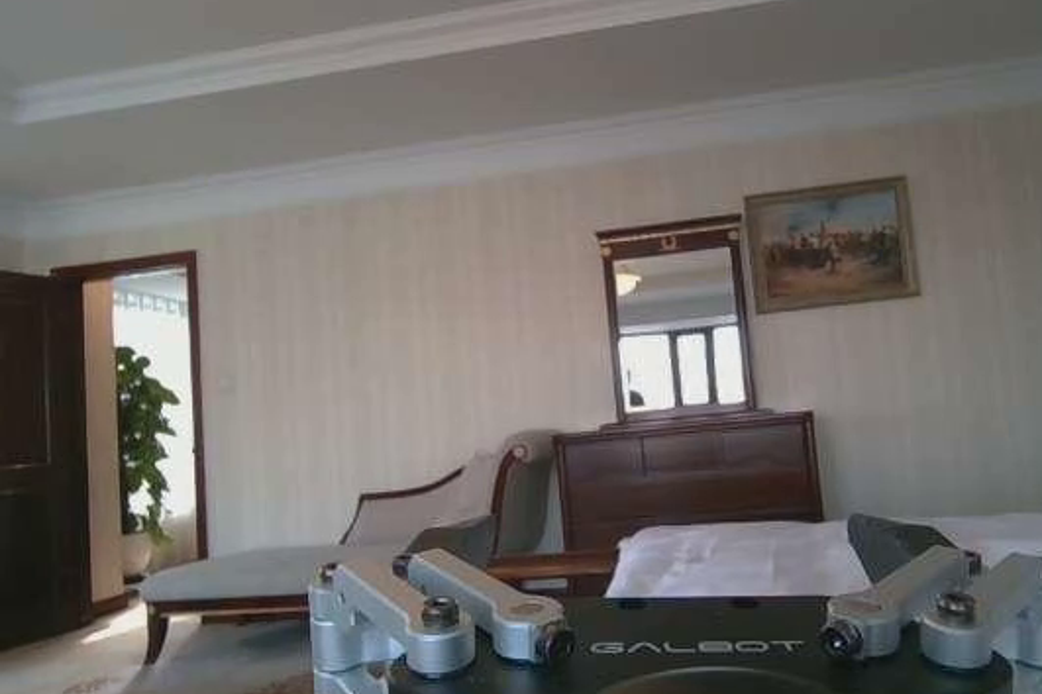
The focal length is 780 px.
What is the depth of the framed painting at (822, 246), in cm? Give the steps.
Actual size ≈ 78.2 cm
Edge pixels: (750, 255), (911, 235)
Size in pixels = sqrt((911 - 750)^2 + (255 - 235)^2) = 162 px
Distance = focal length * actual size / size in pixels = 780 * 78.2 / 162 = 376.5 cm
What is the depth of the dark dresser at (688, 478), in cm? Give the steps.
Actual size ≈ 110.5 cm
Edge pixels: (561, 492), (815, 465)
Size in pixels = sqrt((815 - 561)^2 + (492 - 465)^2) = 255 px
Distance = focal length * actual size / size in pixels = 780 * 110.5 / 255 = 338.0 cm
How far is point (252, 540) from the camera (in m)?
4.083
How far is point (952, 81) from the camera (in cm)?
375.8
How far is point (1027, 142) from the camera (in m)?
3.695
